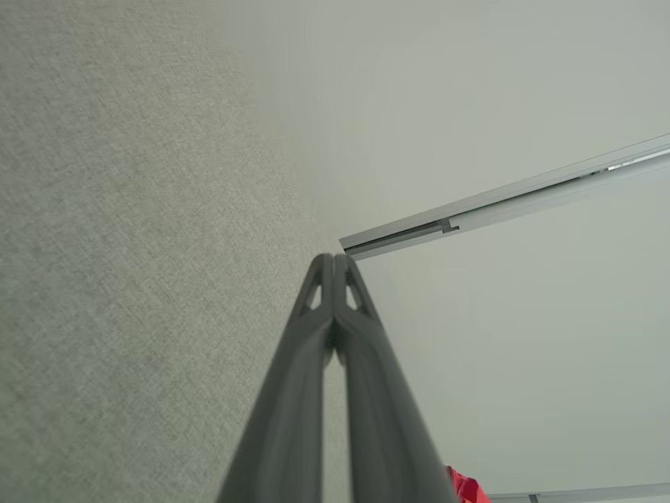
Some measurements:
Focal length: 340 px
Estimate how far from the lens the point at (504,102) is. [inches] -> 22.8 in
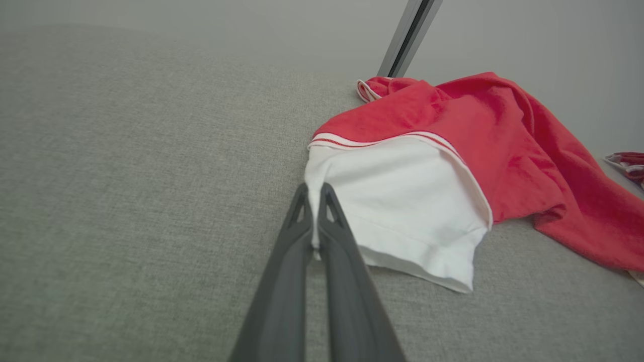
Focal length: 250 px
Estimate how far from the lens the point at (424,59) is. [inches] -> 24.4 in
